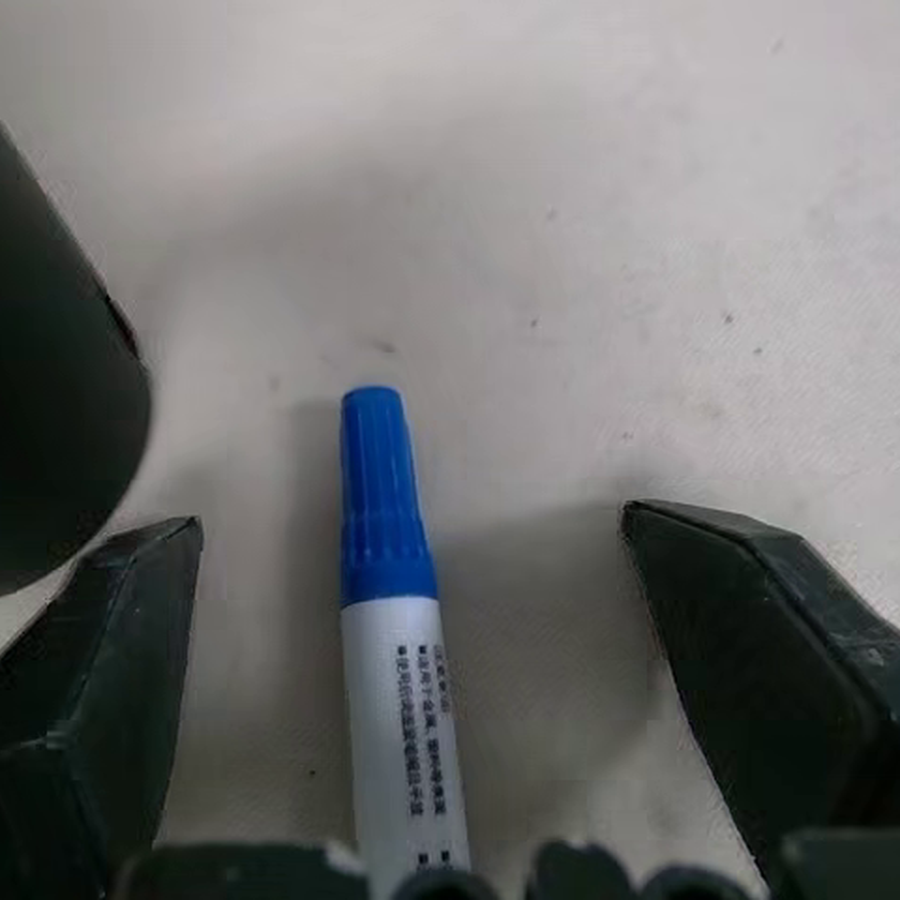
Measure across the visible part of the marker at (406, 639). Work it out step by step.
Real span ≈ 1.3 cm
Edges: (344, 646), (441, 636)
Span in pixels = √((441 − 344)² + (646 − 636)²) = 98 px
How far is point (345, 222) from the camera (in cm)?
13.5
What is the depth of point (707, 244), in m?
0.124
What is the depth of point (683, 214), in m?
0.127
